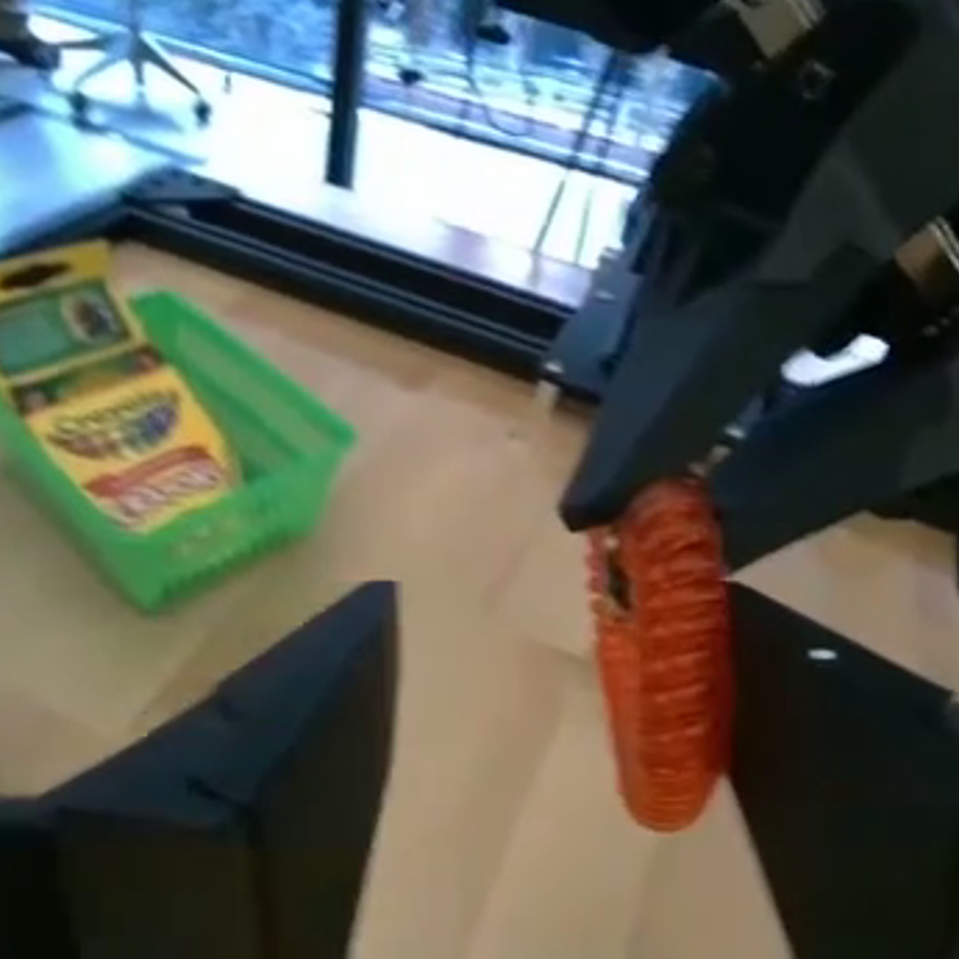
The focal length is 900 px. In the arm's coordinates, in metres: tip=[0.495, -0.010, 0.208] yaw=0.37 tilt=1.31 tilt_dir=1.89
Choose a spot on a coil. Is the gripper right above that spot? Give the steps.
Coil: at (651, 510)
Spot straight below the gripper: below the image
Error right in the image ≈ 0.009 m
Error up in the image ≈ 0.006 m
Image right, in the arm's axes = (cos(yaw), sin(yaw)) = (cos(0.37), sin(0.37)) = (0.932, 0.362)
Image up, in the arm's axes = (-sin(yaw), cos(yaw)) = (-0.362, 0.932)
Move = error right · image right + error up · image up = 0.009 · (0.932, 0.362) + 0.006 · (-0.362, 0.932) = (0.006, 0.009) m
Goal = tip + move = (0.495, -0.010) + (0.006, 0.009) = (0.501, -0.001) m
Distance to move = √(0.006² + 0.009²) = 0.011 m
Lined up (within 0.02 m)? 0.011 < 0.02, so yes
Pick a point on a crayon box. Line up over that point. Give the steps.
Crayon box: at (126, 435)
Spot straight below the gripper: below the image
Error right in the image ≈ -0.132 m
Error up in the image ≈ 0.248 m
Image right, in the arm's axes = (cos(yaw), sin(yaw)) = (cos(0.37), sin(0.37)) = (0.932, 0.362)
Image up, in the arm's axes = (-sin(yaw), cos(yaw)) = (-0.362, 0.932)
Move = error right · image right + error up · image up = -0.132 · (0.932, 0.362) + 0.248 · (-0.362, 0.932) = (-0.213, 0.183) m
Goal = tip + move = (0.495, -0.010) + (-0.213, 0.183) = (0.282, 0.173) m
Distance to move = √((-0.213)² + 0.183²) = 0.281 m
Lined up to begin with (within 0.02 m)? 0.281 ≥ 0.02, so no
